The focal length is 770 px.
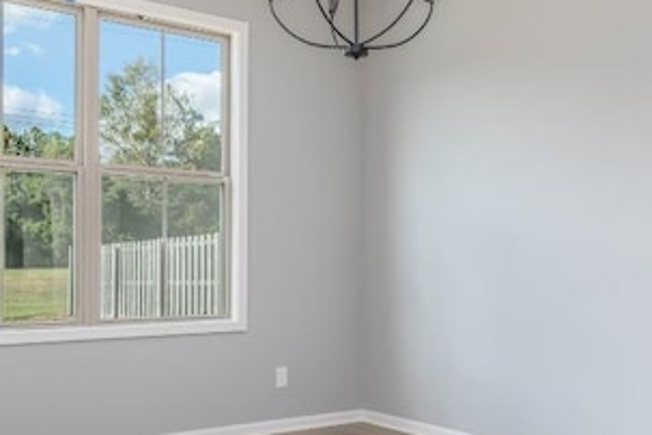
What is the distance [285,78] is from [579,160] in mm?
2058

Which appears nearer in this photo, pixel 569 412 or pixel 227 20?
pixel 569 412

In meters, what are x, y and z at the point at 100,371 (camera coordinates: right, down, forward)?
(-1.28, 0.88, 4.35)

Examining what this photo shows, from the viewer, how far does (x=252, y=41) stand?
16.6 feet

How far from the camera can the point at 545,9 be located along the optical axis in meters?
4.31

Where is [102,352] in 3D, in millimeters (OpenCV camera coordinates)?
(-1270, 770, 4373)

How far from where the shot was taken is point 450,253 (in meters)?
4.78

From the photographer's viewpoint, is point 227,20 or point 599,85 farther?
point 227,20

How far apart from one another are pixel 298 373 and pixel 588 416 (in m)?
1.96

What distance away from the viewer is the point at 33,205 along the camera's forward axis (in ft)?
14.0

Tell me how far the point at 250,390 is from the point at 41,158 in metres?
1.89

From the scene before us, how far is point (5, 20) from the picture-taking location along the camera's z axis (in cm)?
426

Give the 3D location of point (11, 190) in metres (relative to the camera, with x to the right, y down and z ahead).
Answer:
(-1.69, -0.14, 4.21)

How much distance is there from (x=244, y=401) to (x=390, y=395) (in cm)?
101

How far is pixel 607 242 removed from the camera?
12.8ft

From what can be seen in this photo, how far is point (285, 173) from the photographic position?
516 centimetres

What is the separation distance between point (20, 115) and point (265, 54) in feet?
5.26

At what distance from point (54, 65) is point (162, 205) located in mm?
988

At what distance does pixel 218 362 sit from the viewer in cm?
478

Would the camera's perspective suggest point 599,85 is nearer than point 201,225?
Yes

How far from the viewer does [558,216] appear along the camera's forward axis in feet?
13.7
